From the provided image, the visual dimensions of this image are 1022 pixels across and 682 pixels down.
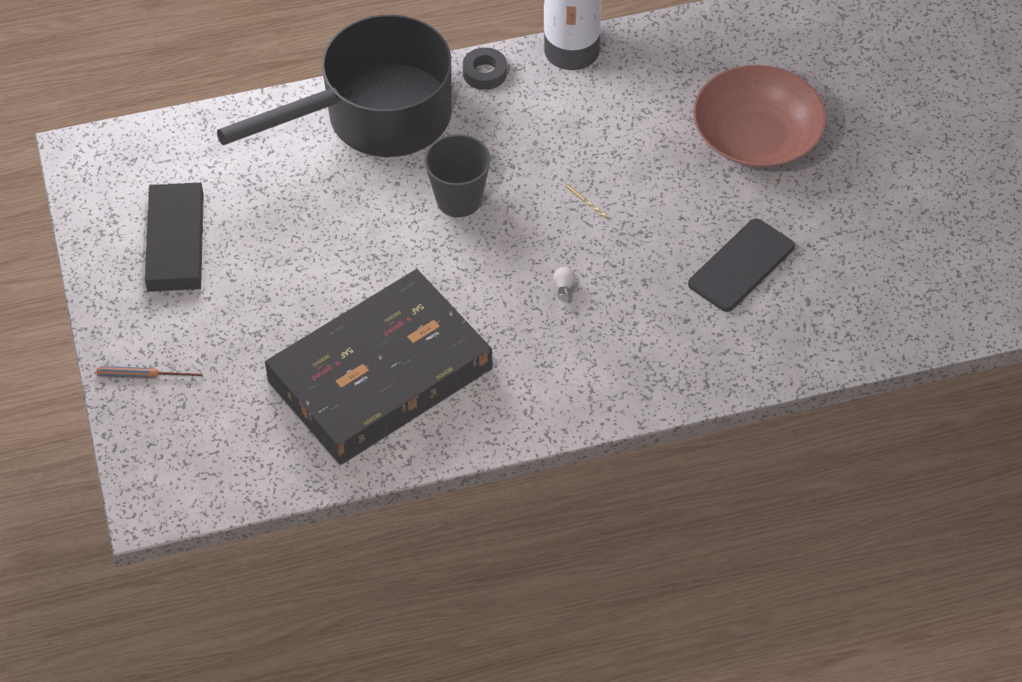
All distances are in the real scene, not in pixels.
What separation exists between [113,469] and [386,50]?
0.718 m

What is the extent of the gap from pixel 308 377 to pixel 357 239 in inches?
9.98

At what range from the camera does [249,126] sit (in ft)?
9.445

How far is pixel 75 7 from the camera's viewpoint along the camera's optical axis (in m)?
4.005

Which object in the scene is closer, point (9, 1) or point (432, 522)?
point (432, 522)

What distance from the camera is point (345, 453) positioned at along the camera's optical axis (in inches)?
106.64

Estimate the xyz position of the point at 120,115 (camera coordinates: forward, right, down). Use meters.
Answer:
(3.859, -0.664, -0.384)

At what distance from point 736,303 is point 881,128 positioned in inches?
14.21

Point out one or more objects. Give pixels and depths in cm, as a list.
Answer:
- box (174, 237): 289.3 cm
- screwdriver (136, 372): 279.0 cm

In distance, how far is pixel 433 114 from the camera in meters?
2.966

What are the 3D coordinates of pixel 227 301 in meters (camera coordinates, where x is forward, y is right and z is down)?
(2.865, -0.357, -0.050)

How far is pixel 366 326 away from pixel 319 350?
2.62 inches

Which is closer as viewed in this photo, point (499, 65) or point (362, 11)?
point (499, 65)

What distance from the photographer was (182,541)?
2.668 meters

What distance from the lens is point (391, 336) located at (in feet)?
9.107

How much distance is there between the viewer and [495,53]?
10.104 feet

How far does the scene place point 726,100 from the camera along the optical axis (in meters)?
3.034
